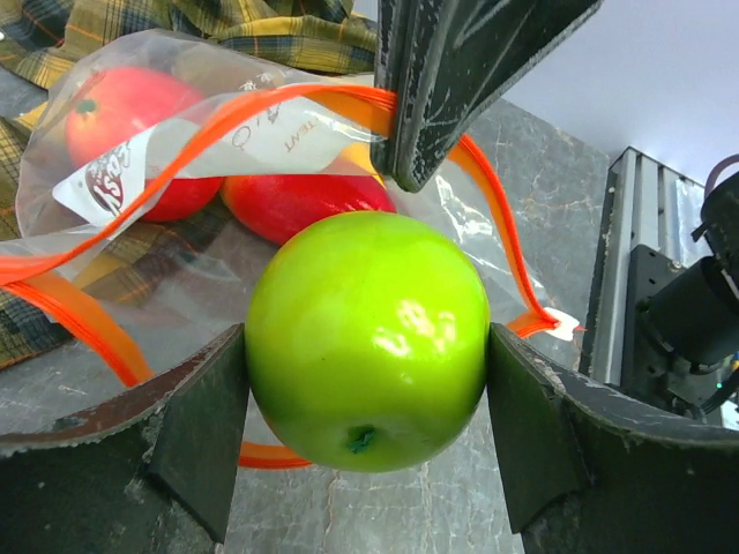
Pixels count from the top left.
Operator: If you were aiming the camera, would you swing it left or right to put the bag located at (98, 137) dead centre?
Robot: left
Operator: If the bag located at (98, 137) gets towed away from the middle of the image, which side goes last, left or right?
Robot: right
